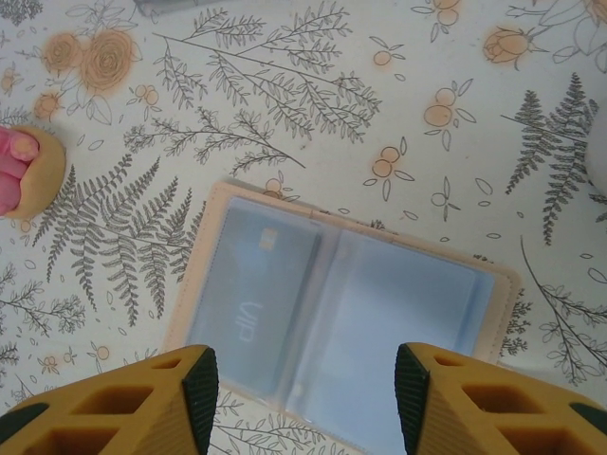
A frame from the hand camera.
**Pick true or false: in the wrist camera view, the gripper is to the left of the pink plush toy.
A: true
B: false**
B

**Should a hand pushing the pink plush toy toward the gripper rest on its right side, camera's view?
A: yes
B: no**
B

